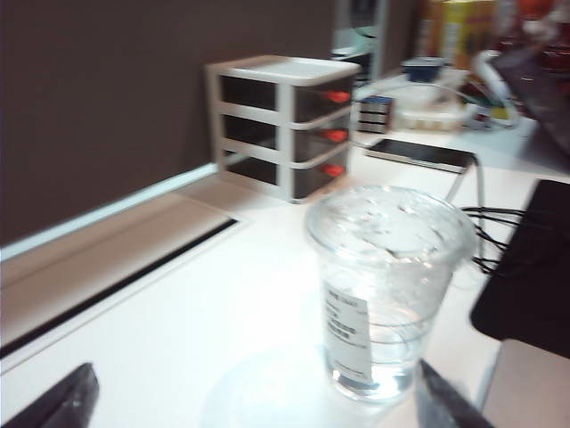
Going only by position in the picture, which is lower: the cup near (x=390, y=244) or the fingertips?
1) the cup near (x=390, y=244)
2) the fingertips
2
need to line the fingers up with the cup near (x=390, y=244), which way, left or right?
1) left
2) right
2
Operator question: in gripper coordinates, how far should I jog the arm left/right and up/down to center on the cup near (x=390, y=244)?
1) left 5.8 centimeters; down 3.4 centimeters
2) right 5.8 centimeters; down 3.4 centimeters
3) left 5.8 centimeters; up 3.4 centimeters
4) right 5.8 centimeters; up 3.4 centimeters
2
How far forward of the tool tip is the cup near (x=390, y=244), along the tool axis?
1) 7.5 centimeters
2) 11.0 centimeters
2
